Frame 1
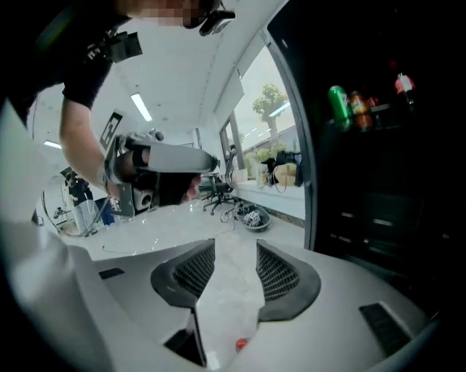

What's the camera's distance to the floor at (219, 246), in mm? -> 938 mm
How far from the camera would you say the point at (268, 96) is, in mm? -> 1248 mm
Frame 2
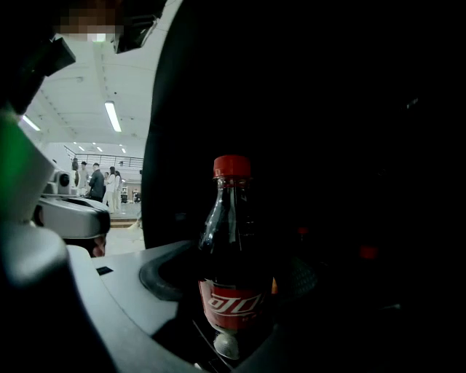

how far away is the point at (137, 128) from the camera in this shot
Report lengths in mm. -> 2350 mm
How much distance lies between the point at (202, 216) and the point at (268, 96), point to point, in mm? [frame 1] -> 2066 mm
